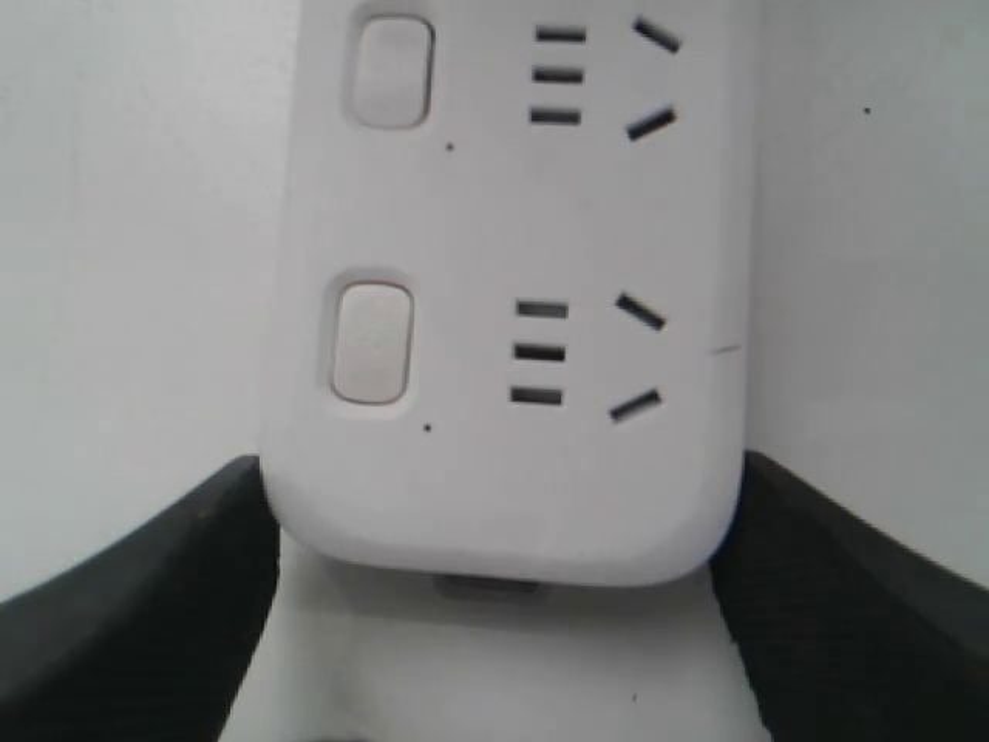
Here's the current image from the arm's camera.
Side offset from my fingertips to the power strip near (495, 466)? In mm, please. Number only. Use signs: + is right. -1
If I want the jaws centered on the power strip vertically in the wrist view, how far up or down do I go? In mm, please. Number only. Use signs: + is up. 16
